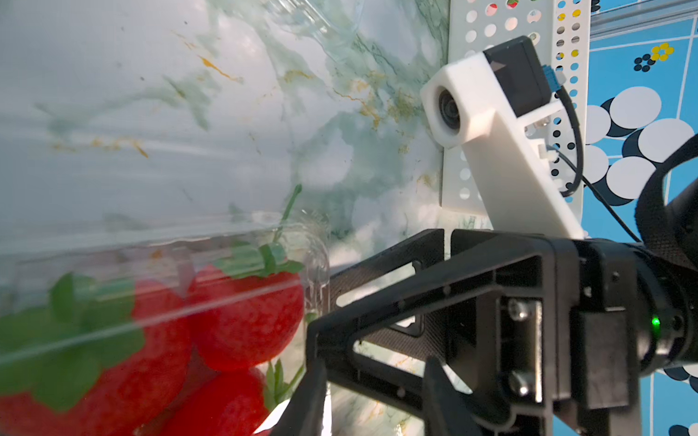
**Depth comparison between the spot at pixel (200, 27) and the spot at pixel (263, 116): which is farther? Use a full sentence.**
Between the spot at pixel (200, 27) and the spot at pixel (263, 116), the more distant from the lens is the spot at pixel (263, 116).

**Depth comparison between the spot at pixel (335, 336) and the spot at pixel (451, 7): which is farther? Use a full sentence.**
Between the spot at pixel (335, 336) and the spot at pixel (451, 7), the more distant from the lens is the spot at pixel (451, 7).

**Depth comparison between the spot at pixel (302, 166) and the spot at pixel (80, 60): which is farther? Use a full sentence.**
Between the spot at pixel (302, 166) and the spot at pixel (80, 60), the more distant from the lens is the spot at pixel (302, 166).

